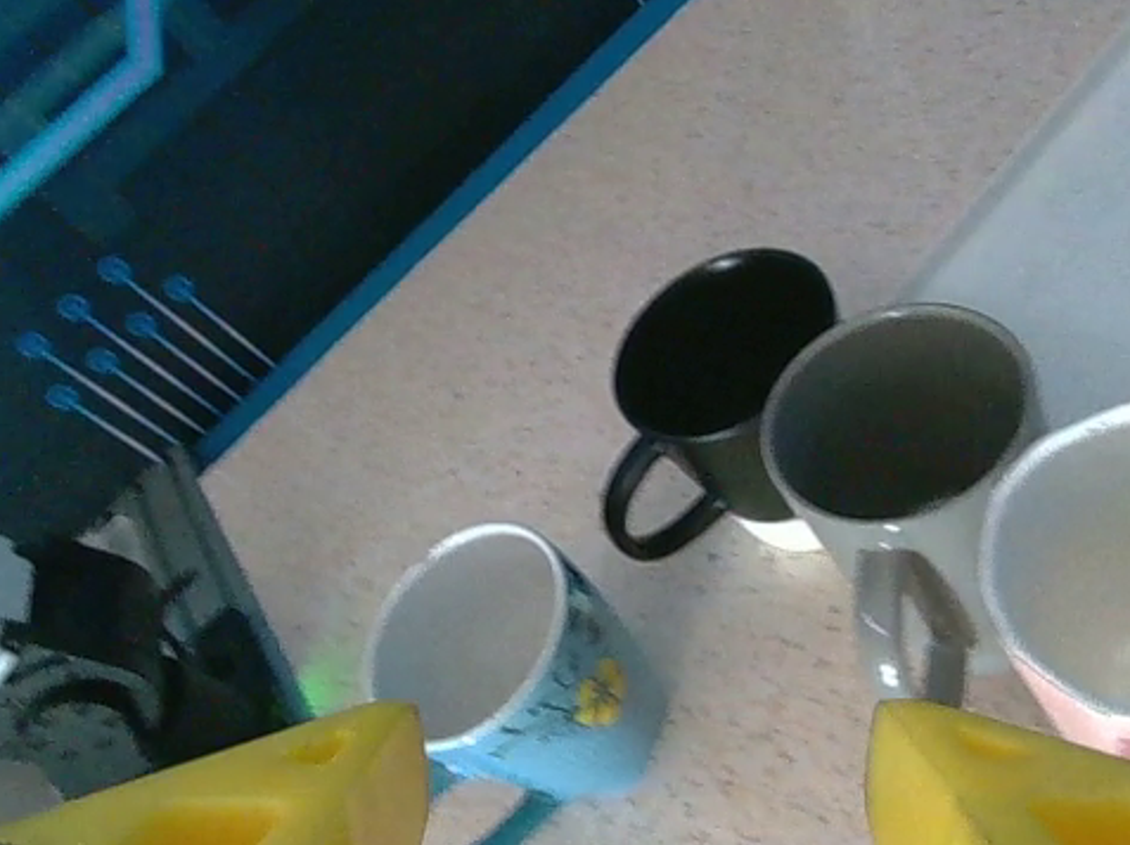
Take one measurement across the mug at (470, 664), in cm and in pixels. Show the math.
True size ≈ 10.3 cm
Endpoints: (414, 568), (554, 807)
Size in the image = √((554 - 414)² + (807 - 568)²) = 277 px
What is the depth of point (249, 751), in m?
0.078
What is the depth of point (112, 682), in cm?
37.1
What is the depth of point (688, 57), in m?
0.678
